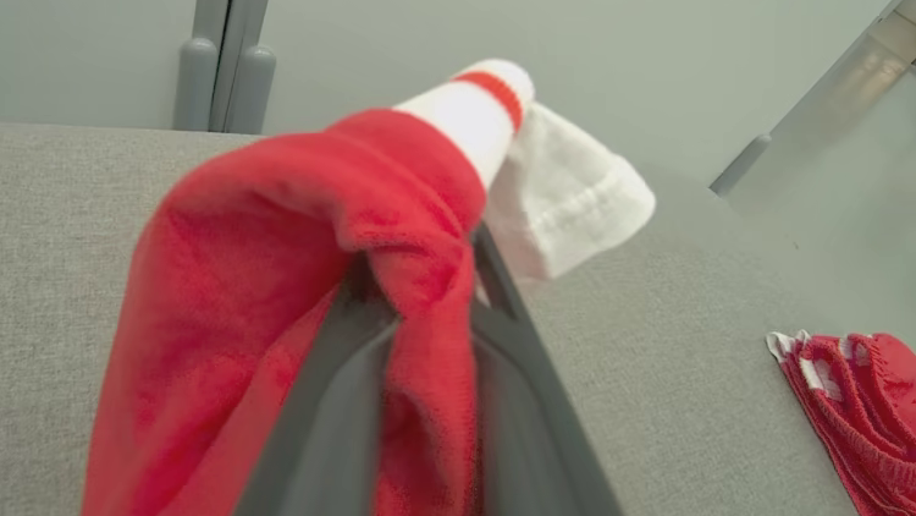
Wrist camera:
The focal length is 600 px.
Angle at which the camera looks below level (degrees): 40 degrees
